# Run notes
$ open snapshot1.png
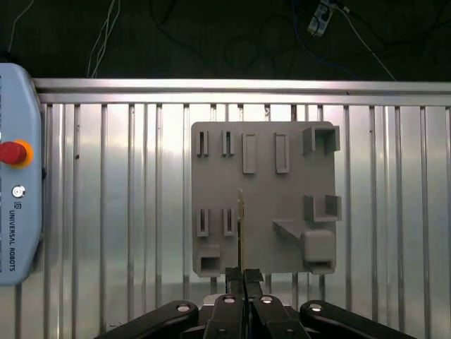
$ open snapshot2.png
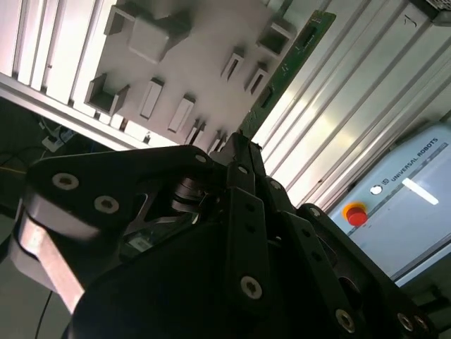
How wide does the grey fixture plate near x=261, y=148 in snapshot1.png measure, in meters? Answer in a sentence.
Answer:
The grey fixture plate near x=261, y=148 in snapshot1.png has a width of 0.203 m.
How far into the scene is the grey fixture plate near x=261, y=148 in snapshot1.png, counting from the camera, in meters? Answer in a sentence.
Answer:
Along the camera's viewing axis, the grey fixture plate near x=261, y=148 in snapshot1.png is 0.403 m out.
